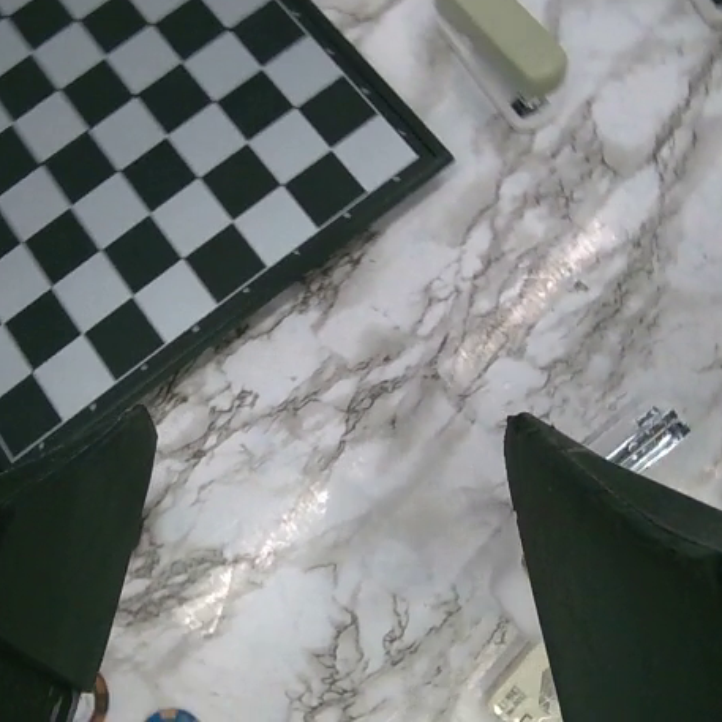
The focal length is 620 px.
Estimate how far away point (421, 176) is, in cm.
35.2
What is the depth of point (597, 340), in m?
0.346
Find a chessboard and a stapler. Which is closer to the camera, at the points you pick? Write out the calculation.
Chessboard: pixel (101, 157), depth: about 37.2 cm
Stapler: pixel (512, 57), depth: about 33.2 cm
Compare the depths: 33.2 < 37.2
Answer: stapler
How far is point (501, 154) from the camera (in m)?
0.373
